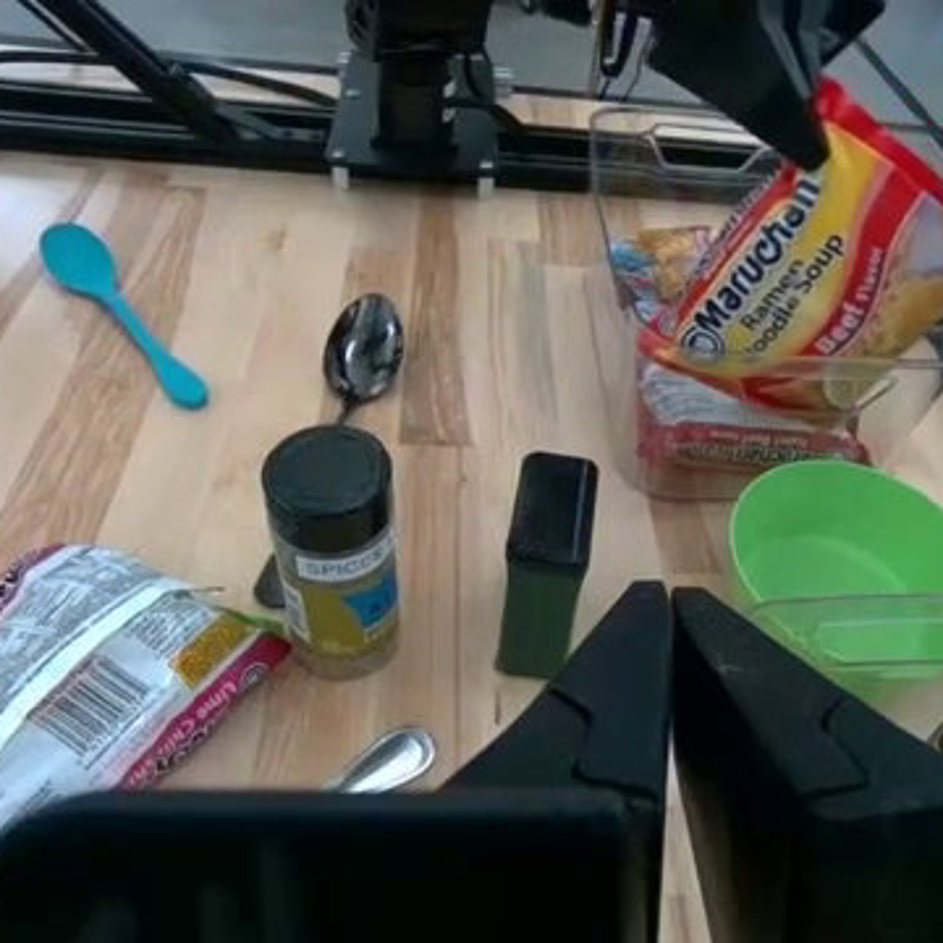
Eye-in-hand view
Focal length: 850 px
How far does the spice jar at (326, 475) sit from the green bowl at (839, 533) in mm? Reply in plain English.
Close to 265 millimetres.
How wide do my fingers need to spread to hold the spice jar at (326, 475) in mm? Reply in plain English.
That'd be about 41 millimetres.
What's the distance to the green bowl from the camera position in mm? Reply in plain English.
Around 438 millimetres.
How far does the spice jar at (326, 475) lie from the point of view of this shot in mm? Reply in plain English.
About 291 millimetres from the camera.
